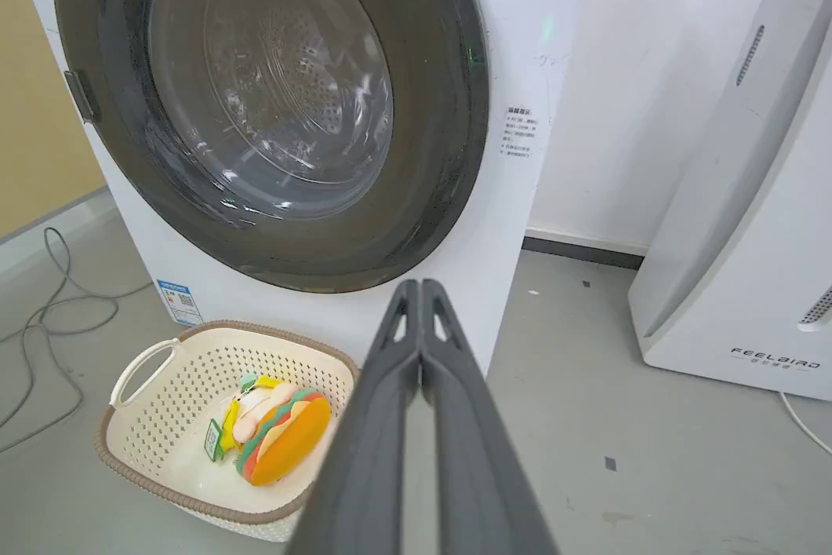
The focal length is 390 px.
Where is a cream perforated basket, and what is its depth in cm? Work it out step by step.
Pixel: (154, 424)
Opposite edges: (182, 508), (260, 326)
Size in pixels = √((260 - 182)² + (508 - 326)²) = 198 px
Physical size ≈ 25.3 cm
Distance from the camera = focal length × physical size / size in pixels = 390 × 25.3 / 198 = 49.8 cm
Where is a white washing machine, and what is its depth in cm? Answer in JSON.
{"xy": [317, 120], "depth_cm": 46.1}
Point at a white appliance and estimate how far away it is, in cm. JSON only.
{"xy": [775, 289], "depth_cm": 55.5}
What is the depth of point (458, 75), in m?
0.321
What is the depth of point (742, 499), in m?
0.551
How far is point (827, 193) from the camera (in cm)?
45.8
